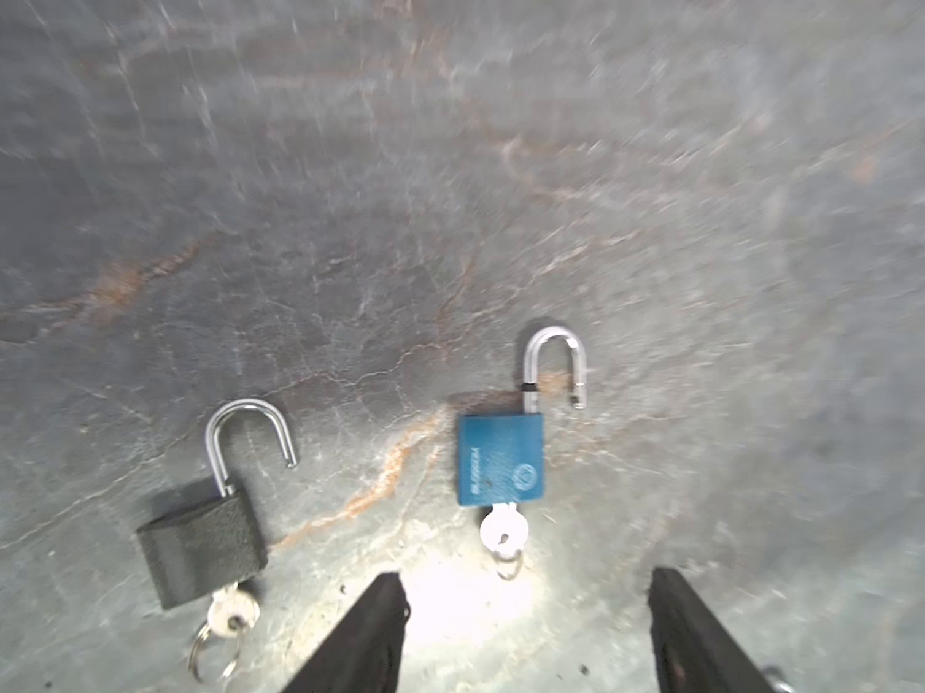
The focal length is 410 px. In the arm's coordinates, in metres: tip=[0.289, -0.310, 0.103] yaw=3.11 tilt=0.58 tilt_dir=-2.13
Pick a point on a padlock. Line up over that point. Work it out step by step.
Padlock: pixel (501, 440)
Where the gripper would land: (449, 493)
Gap right in the picture ≈ 0.019 m
Gap up in the picture ≈ 0.023 m
Picture right, in the arm's axes = (cos(yaw), sin(yaw)) = (cos(3.11), sin(3.11)) = (-1.000, 0.032)
Picture up, in the arm's axes = (-sin(yaw), cos(yaw)) = (-0.032, -1.000)
Move = gap right * picture right + gap up * picture up = 0.019 * (-1.000, 0.032) + 0.023 * (-0.032, -1.000) = (-0.020, -0.022) m
New position = tip + move = (0.289, -0.310) + (-0.020, -0.022) = (0.269, -0.332) m
Length of the move = sqrt((-0.020)^2 + (-0.022)^2) = 0.030 m
Lined up before moving (within 0.02 m)? 0.030 >= 0.02, so no
